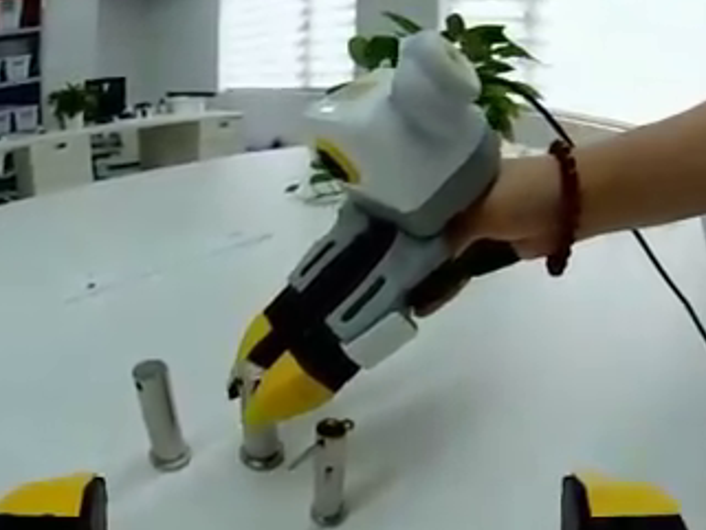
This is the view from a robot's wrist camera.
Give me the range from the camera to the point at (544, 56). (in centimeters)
Its depth is about 217.0 cm.
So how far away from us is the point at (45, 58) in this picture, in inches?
Somewhere near 152.2 in.
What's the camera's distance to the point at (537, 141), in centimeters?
Depth: 233.5 cm.
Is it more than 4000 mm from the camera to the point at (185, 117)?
no
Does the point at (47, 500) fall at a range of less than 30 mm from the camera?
no
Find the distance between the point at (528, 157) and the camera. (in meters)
Depth: 0.224 m.
